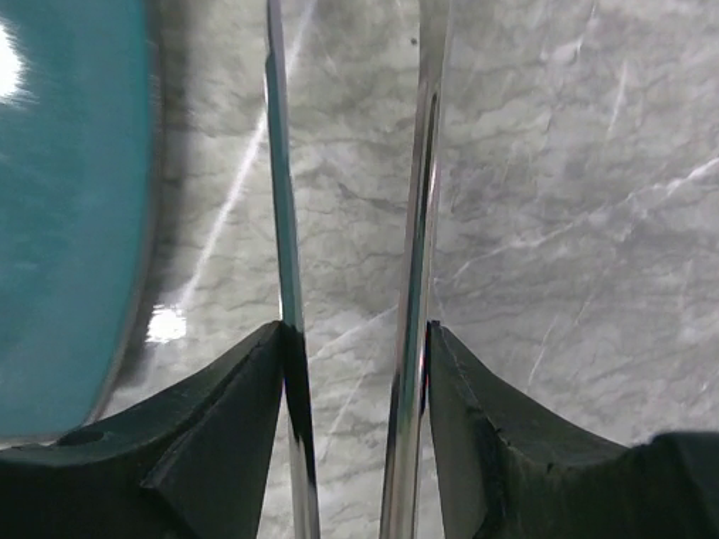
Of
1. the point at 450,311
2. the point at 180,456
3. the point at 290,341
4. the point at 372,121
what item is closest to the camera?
the point at 180,456

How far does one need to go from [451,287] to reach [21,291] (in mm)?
152

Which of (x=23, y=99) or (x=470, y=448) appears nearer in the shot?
(x=470, y=448)

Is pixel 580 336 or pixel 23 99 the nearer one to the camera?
pixel 23 99

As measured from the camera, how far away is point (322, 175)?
0.677 ft

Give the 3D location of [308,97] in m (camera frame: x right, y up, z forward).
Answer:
(-0.018, 0.062, 0.200)

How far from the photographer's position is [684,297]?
0.239m

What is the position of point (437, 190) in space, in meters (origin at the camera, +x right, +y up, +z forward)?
(0.030, 0.030, 0.213)

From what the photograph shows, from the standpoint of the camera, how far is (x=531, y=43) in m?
0.206

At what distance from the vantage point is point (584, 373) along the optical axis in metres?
0.240

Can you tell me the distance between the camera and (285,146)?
202 millimetres

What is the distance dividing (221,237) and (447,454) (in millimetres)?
129

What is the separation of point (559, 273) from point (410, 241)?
6.5 centimetres

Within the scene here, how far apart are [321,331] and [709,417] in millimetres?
188

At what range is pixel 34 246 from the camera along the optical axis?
0.180 metres

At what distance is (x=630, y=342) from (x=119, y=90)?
0.726 ft

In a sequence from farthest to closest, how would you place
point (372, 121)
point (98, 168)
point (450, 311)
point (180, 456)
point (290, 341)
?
point (450, 311) → point (372, 121) → point (98, 168) → point (290, 341) → point (180, 456)

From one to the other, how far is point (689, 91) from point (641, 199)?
0.046m

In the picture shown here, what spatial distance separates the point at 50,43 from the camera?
167 mm

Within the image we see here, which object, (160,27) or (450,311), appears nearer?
(160,27)

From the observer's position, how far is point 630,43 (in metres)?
0.212

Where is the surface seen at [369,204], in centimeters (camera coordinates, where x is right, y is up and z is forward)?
(0.4, 2.4, 21.1)

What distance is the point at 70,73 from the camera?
6.69 inches
